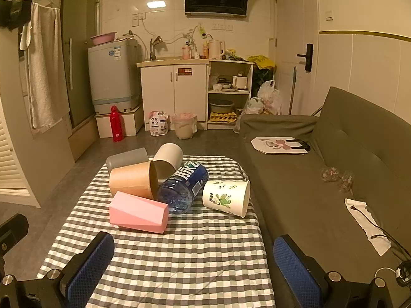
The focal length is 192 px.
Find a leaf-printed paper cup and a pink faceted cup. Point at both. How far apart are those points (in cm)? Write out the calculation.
Leaf-printed paper cup: pixel (226, 197), depth: about 34.0 cm
Pink faceted cup: pixel (139, 211), depth: about 30.9 cm
Gap across the image: about 15.1 cm
Depth gap = 34.0 - 30.9 = 3.1 cm
Straight-line distance = sqrt(gap across the image^2 + depth gap^2) = sqrt(15.1^2 + 3.1^2) = 15.4 cm
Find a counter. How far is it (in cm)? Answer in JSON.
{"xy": [164, 280], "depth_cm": 25.4}
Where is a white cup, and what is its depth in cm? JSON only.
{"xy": [167, 156], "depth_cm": 43.5}
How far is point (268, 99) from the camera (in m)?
1.87
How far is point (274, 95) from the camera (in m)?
1.84
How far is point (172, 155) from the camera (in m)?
0.45
